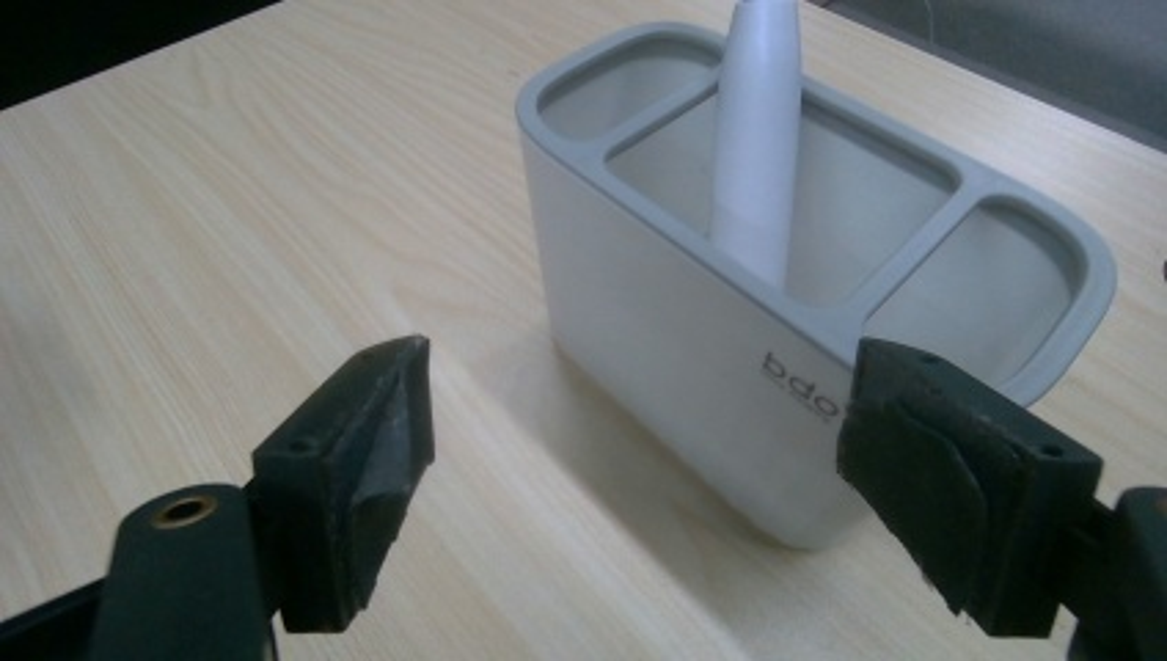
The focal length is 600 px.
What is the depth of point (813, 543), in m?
0.198
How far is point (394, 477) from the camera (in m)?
0.084
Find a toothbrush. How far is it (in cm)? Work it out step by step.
Location: (761, 86)
Edges: (715, 139), (798, 145)
Span in pixels = sqrt((798 - 715)^2 + (145 - 139)^2) = 83 px
Actual span: about 2.3 cm
Depth = focal length * actual span / span in pixels = 600 * 2.3 / 83 = 16.6 cm
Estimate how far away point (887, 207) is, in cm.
17.0
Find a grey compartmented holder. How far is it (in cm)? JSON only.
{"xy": [945, 265], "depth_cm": 16.4}
